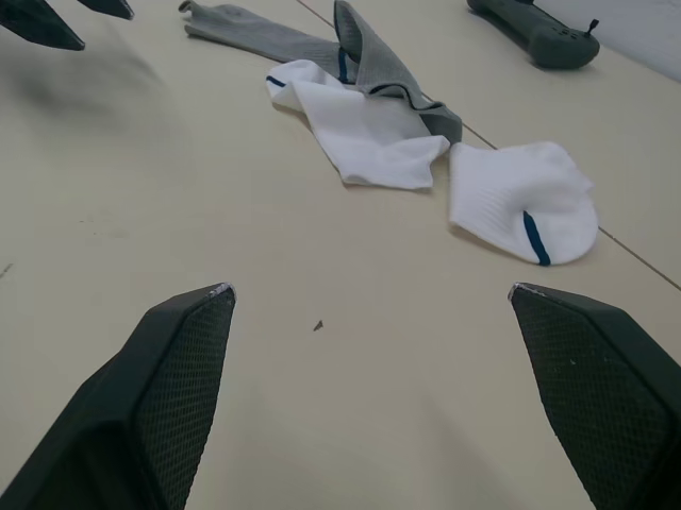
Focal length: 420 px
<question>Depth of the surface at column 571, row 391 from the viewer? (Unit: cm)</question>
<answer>7.7 centimeters</answer>
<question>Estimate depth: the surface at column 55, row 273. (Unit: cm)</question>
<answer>19.9 centimeters</answer>
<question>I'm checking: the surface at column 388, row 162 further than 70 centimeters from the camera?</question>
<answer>no</answer>
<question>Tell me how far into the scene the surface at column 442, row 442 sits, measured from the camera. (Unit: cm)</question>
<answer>16.9 centimeters</answer>
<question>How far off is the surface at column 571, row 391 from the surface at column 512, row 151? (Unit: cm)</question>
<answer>29.2 centimeters</answer>
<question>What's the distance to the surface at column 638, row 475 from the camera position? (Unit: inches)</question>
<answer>2.4 inches</answer>
